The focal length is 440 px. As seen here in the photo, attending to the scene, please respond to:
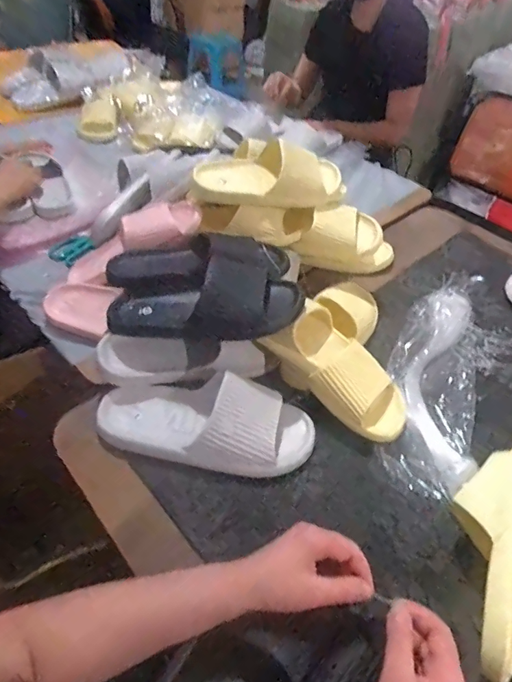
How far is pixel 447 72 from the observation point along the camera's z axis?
201.6cm

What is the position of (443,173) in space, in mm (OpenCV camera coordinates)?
(1010, -901, 2346)

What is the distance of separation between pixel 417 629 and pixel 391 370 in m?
0.36

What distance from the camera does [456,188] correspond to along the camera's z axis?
2291 millimetres

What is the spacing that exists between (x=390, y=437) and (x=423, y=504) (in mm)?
90

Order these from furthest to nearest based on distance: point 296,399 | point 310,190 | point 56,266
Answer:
point 56,266
point 310,190
point 296,399

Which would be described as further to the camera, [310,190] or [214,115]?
[214,115]

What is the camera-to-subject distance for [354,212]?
0.74m

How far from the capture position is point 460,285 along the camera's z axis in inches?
32.23

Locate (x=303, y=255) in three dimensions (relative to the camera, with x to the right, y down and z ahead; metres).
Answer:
(0.083, -0.152, 0.770)

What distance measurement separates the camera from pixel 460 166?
2202 mm

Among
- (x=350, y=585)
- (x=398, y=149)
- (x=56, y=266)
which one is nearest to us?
(x=350, y=585)

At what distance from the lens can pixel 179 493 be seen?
0.54 meters

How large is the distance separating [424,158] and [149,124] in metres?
1.71

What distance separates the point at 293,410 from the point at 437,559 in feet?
0.79

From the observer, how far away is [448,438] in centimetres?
61.6

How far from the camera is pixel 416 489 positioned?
572mm

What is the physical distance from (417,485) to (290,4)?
206.3 cm

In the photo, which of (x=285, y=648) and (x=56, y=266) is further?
(x=56, y=266)

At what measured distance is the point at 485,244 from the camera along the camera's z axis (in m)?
0.95

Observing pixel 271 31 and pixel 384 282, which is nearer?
pixel 384 282

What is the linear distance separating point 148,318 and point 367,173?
0.80 meters

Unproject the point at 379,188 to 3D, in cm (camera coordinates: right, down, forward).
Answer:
(30.4, -37.8, 107.5)
